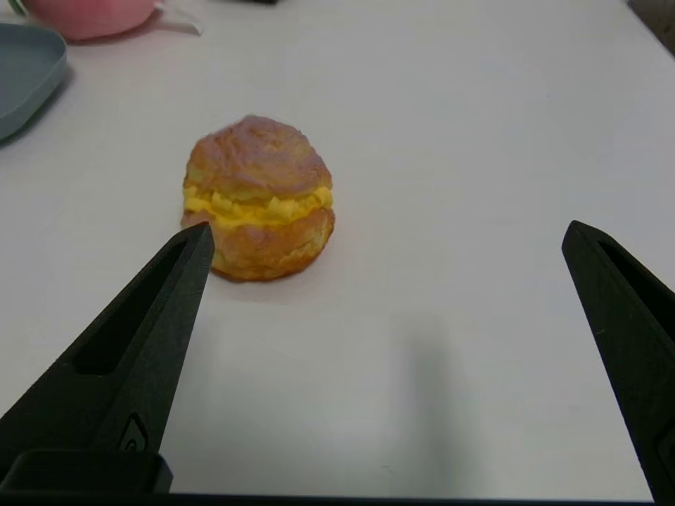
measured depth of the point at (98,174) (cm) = 26.8
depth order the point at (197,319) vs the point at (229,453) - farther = point at (197,319)
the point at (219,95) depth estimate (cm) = 32.8
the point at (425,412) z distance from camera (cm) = 18.9
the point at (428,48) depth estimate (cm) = 39.6
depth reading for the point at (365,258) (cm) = 24.0
